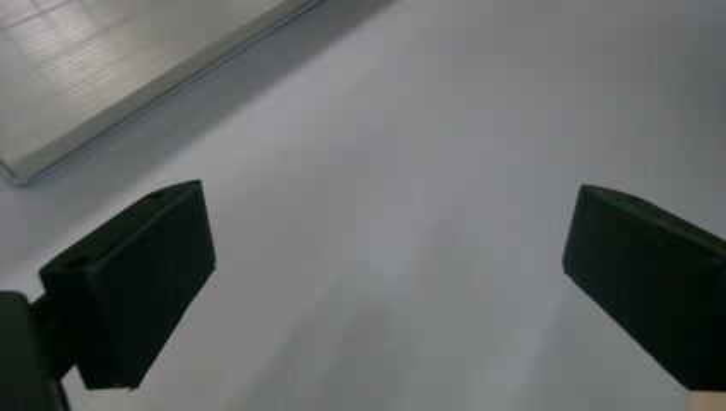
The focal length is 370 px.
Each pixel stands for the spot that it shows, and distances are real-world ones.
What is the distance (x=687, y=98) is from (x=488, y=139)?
4.83 inches

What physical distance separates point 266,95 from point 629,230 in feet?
0.62

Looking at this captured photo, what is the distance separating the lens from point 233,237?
160 mm

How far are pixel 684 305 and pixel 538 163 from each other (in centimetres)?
12.9

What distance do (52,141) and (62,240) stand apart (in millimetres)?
51

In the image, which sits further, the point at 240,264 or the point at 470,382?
the point at 240,264

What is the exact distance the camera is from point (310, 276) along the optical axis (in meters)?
0.15

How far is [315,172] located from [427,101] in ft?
0.25

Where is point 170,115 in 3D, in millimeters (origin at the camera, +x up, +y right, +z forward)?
(49, -105, 202)

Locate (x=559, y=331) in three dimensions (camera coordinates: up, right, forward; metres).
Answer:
(-0.047, 0.073, 0.136)

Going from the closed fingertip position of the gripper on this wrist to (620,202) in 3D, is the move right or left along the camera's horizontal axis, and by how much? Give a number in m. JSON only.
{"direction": "right", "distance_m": 0.043}

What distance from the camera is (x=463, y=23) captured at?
0.817 ft

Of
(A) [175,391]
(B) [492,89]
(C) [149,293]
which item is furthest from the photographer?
(B) [492,89]

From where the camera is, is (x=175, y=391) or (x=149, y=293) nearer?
(x=149, y=293)

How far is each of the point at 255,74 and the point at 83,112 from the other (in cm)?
9.1

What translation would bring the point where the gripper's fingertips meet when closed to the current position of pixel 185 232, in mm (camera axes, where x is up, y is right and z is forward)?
(1, -50, -31)

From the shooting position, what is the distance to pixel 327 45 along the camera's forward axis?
0.778ft

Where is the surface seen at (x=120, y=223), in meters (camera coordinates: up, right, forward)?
(-0.004, -0.047, 0.071)

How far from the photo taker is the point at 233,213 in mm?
167

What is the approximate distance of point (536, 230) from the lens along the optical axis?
161mm

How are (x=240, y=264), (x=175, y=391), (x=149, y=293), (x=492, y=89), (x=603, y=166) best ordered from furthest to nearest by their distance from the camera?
1. (x=492, y=89)
2. (x=603, y=166)
3. (x=240, y=264)
4. (x=175, y=391)
5. (x=149, y=293)

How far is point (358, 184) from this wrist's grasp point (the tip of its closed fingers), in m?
0.07

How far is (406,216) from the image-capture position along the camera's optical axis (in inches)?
6.51

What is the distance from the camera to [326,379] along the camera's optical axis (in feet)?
0.42

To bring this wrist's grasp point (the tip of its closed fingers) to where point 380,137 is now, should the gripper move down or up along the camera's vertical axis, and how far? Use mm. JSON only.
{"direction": "up", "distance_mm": 41}

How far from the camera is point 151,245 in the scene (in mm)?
71

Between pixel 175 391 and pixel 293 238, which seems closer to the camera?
pixel 175 391
